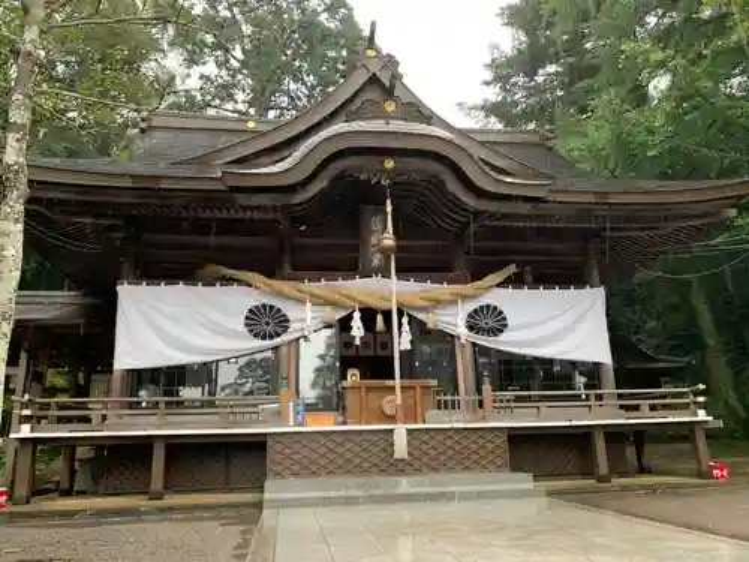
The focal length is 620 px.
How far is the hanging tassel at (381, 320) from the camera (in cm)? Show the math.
Edges: (381, 311), (381, 333)
Real size ≈ 36.7 cm
Size in the image = 333 - 311 = 22 px
Distance from the camera = focal length * real size / size in the image = 620 * 36.7 / 22 = 1034.3 cm
